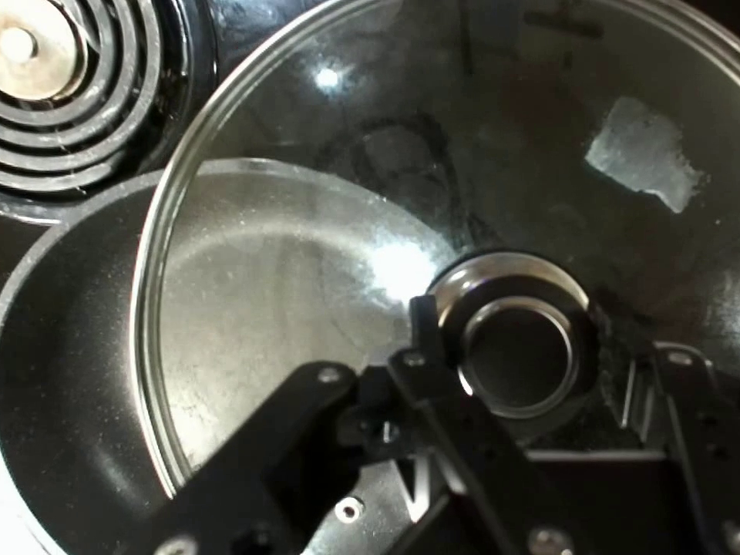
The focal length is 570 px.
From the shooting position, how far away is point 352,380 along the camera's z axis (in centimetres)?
11.8

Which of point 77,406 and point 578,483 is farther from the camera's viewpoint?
point 77,406

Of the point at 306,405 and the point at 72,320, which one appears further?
the point at 72,320

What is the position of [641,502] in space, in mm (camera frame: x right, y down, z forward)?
(42, 34, 83)

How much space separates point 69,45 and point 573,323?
0.951 feet

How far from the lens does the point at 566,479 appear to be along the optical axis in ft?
0.292

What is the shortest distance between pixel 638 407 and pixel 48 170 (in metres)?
0.317

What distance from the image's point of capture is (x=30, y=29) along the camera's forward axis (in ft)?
0.992

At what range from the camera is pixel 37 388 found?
309 mm

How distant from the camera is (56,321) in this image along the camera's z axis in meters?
0.302

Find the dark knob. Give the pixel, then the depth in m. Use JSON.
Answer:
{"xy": [519, 358], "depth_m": 0.155}

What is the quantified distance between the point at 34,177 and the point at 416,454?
0.987ft

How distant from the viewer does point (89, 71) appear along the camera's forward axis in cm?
31.0

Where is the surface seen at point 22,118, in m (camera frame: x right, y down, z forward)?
(-0.182, -0.084, 0.314)

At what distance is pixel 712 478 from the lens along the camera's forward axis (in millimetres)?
78

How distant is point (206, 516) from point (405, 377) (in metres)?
0.049

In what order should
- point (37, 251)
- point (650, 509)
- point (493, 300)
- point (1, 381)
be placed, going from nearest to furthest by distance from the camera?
point (650, 509) → point (493, 300) → point (37, 251) → point (1, 381)

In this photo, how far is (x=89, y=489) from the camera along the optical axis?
33.0 cm
